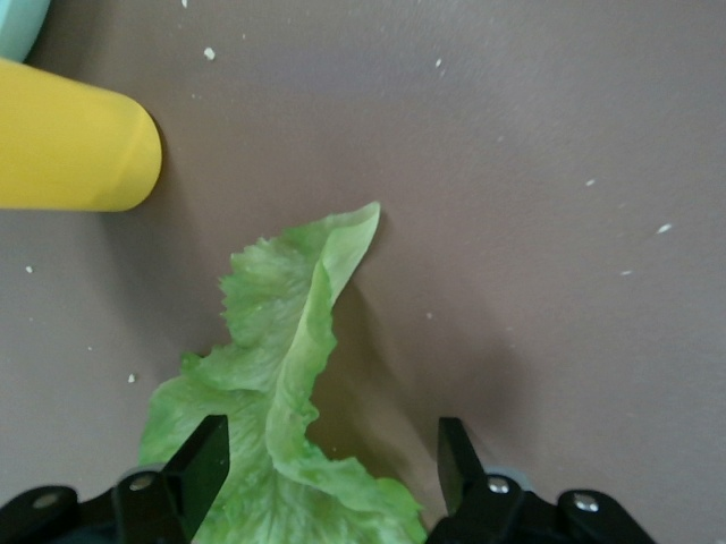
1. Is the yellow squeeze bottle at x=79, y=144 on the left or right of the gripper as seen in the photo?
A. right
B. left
B
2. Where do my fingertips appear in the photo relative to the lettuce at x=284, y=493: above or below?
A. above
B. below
A
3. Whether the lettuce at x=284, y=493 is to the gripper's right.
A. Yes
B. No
B
